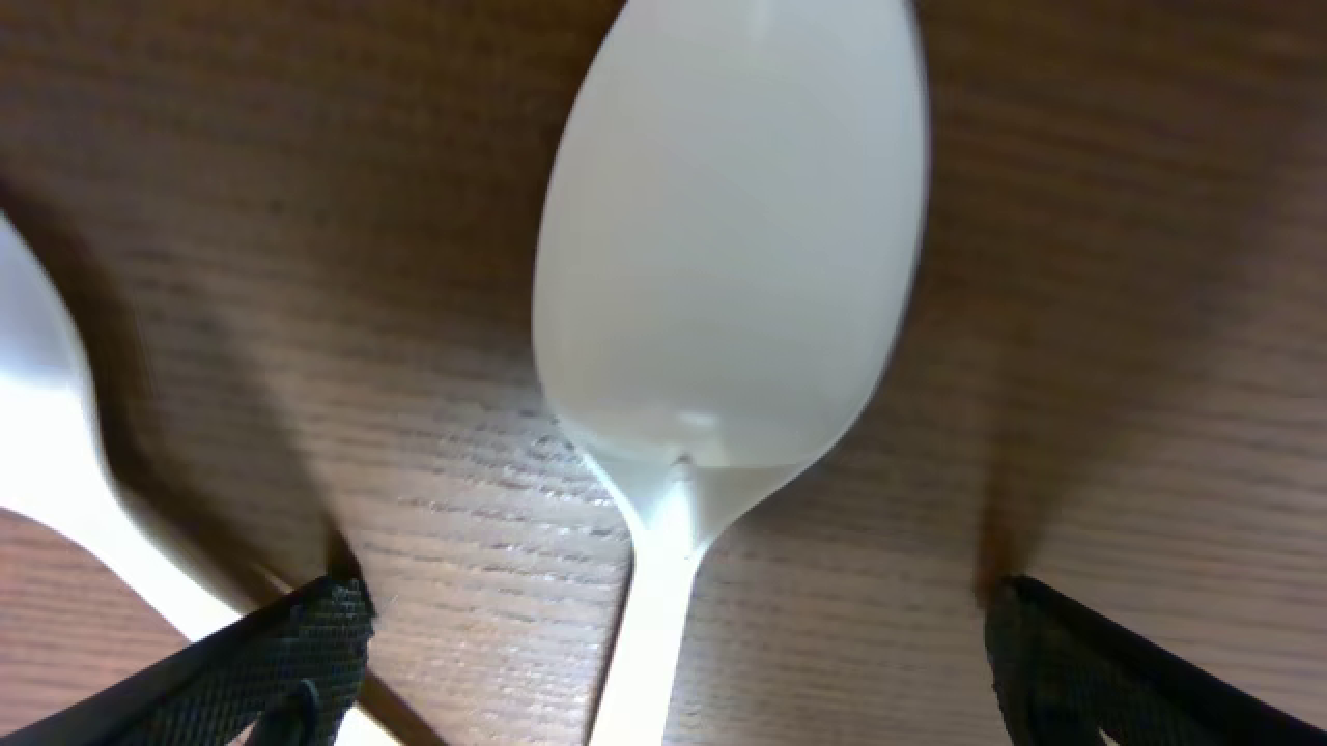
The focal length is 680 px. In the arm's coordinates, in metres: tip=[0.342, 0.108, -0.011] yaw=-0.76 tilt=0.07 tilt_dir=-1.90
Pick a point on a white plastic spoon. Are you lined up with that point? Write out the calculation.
White plastic spoon: at (735, 206)
Where the gripper would land: (662, 610)
Offset right in the image ≈ 0.006 m
Offset up in the image ≈ 0.059 m
Image right, in the arm's axes = (cos(yaw), sin(yaw)) = (cos(-0.76), sin(-0.76)) = (0.725, -0.689)
Image up, in the arm's axes = (-sin(yaw), cos(yaw)) = (0.689, 0.725)
Move = offset right * image right + offset up * image up = 0.006 * (0.725, -0.689) + 0.059 * (0.689, 0.725) = (0.045, 0.039) m
Target = tip + move = (0.342, 0.108) + (0.045, 0.039) = (0.387, 0.147) m
Length of the move = sqrt(0.045^2 + 0.039^2) = 0.060 m
Lined up (within 0.02 m)? 0.060 >= 0.02, so no
